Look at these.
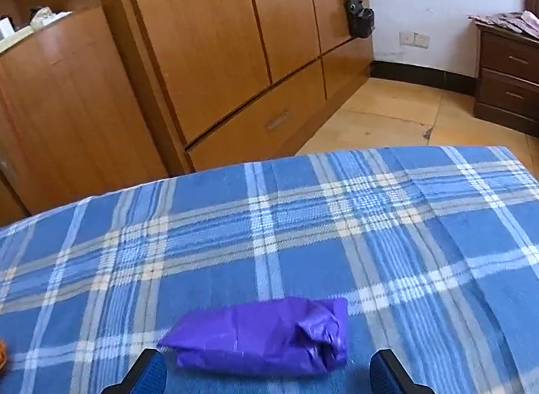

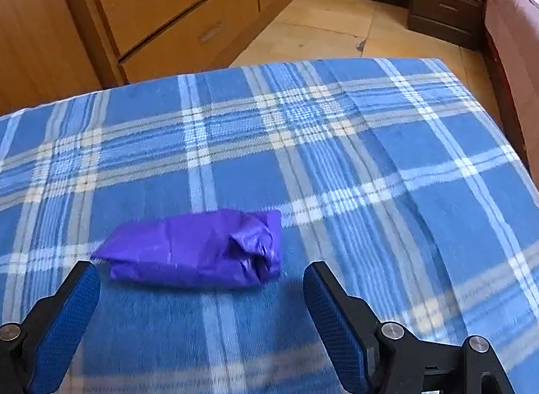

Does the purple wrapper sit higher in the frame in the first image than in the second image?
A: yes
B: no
B: no
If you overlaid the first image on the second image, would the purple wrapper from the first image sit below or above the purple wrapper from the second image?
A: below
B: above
A: below
